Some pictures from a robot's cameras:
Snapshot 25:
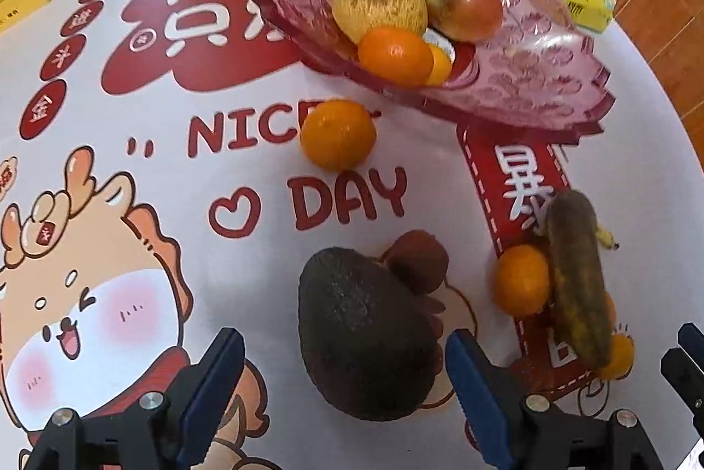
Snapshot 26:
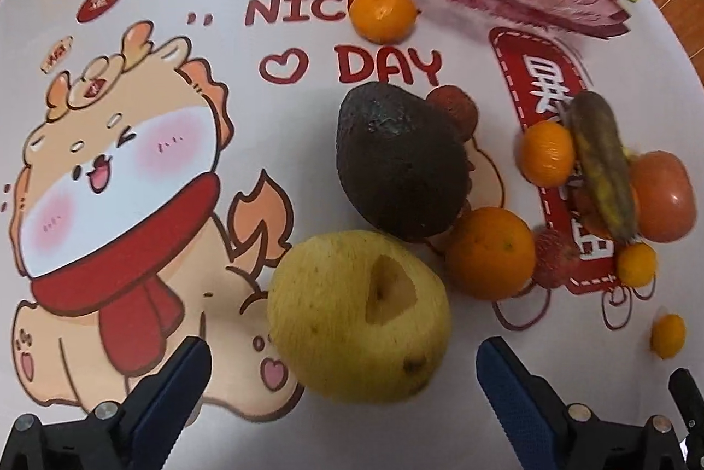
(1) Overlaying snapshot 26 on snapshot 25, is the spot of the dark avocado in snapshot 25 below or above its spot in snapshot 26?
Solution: Below
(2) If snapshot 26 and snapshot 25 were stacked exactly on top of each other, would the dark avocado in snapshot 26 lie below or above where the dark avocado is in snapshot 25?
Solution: Above
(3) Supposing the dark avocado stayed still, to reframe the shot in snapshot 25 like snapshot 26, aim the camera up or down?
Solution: Down
